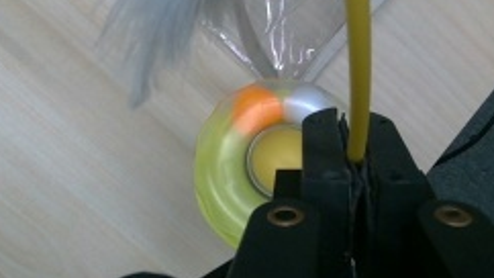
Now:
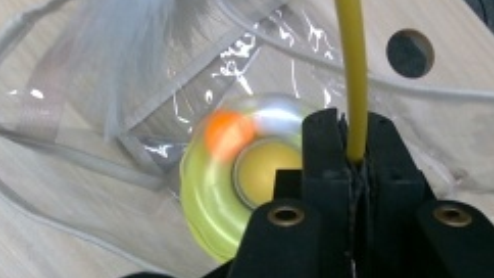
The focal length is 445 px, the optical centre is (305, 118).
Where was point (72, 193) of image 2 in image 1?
out of view
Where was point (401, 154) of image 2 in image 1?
on the gripper
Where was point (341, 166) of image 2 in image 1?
on the gripper
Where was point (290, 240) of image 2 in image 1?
on the gripper
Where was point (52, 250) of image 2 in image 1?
out of view
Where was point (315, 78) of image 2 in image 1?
out of view
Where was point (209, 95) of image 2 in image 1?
out of view
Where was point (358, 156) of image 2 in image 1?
on the gripper
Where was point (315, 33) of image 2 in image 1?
out of view
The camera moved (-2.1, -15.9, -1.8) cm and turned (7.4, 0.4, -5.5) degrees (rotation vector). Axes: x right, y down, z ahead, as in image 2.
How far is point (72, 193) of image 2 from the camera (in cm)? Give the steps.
Match in image 1: out of view, so can't triangulate
Depth by eye ≈ 35.2 cm
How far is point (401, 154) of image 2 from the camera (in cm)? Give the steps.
Match in image 1: it moves with the camera, so can't triangulate
Depth by eye ≈ 8.9 cm
